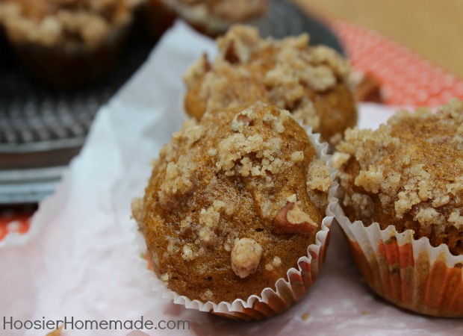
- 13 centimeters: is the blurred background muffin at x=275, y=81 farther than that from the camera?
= yes
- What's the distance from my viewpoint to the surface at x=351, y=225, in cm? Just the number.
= 23.5
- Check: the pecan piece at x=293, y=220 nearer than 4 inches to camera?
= no
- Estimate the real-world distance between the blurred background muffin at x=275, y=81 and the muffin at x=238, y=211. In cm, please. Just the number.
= 6.7
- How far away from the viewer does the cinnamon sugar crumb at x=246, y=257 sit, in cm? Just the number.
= 21.7
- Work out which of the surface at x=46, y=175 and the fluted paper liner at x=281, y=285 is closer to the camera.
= fluted paper liner at x=281, y=285
